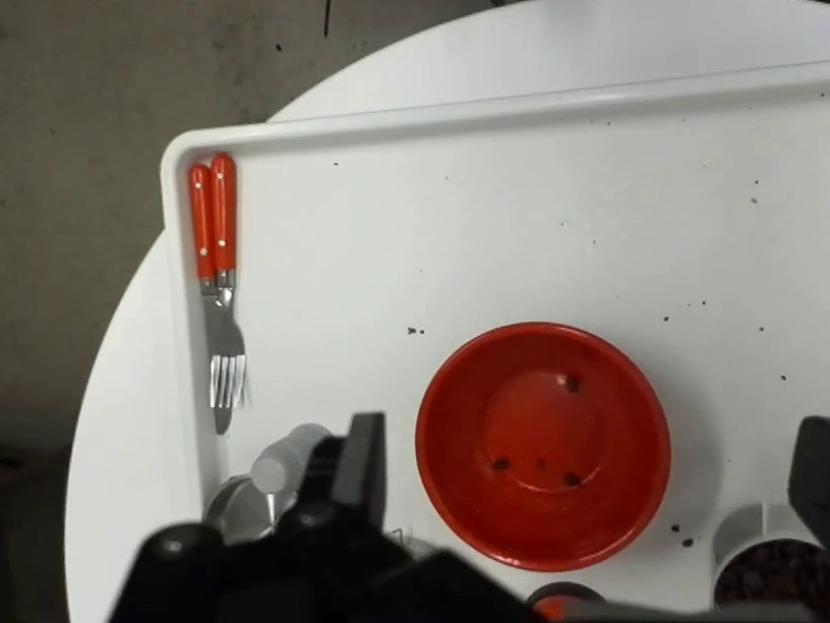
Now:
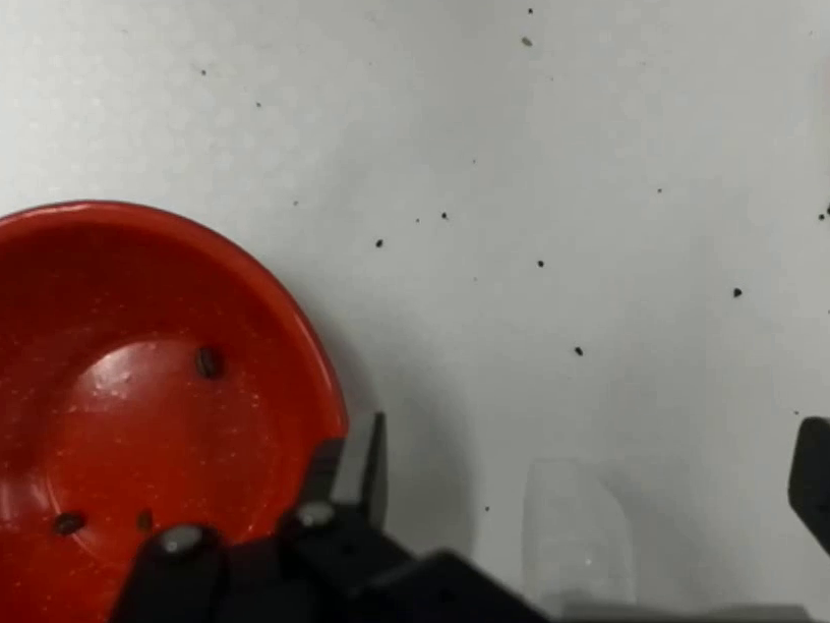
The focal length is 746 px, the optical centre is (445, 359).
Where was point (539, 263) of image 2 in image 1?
[760, 329]
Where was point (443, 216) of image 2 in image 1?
[703, 303]
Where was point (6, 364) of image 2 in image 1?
[472, 388]
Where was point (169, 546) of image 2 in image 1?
on the gripper
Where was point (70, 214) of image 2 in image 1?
[527, 329]
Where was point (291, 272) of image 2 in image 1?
[616, 334]
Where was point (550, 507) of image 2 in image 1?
[765, 460]
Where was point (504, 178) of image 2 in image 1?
[740, 281]
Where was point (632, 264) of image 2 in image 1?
[816, 328]
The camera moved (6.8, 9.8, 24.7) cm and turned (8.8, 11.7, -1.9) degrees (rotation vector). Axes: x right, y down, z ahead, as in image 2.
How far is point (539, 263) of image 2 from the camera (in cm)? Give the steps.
Match in image 1: (760, 329)
Lens distortion: small
Without the rotation = (760, 329) rotated by (-8.8, -11.7, 1.9) degrees = (593, 450)
Disparity in y = 450 - 263 = 187 px
Pixels from centre = 450 - 359 = 91 px
Depth = (focal length × move down - pixels from centre × move ahead) / disparity = (746 × 9.8 - 91 × 24.7) / 187 = (7310.8 - 2247.7) / 187 = 5063.1 / 187 = 27.1 cm
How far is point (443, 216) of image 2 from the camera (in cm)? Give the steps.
Match in image 1: (703, 303)
Lens distortion: small
Without the rotation = (703, 303) rotated by (-8.8, -11.7, 1.9) degrees = (541, 424)
Disparity in y = 424 - 216 = 208 px
Pixels from centre = 424 - 359 = 65 px
Depth = (focal length × move down - pixels from centre × move ahead) / disparity = (746 × 9.8 - 65 × 24.7) / 208 = (7310.8 - 1605.5) / 208 = 5705.3 / 208 = 27.4 cm
